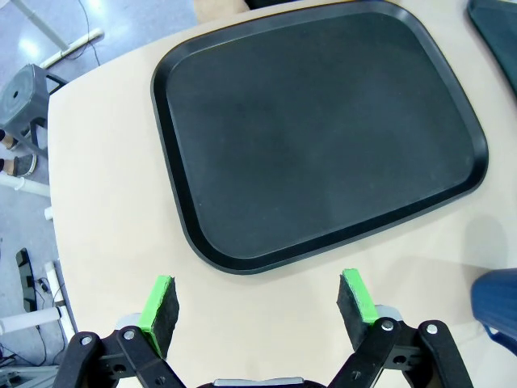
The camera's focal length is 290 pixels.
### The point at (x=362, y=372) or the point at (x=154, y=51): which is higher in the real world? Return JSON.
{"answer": "point at (x=362, y=372)"}

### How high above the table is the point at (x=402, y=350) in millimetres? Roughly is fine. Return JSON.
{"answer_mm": 179}

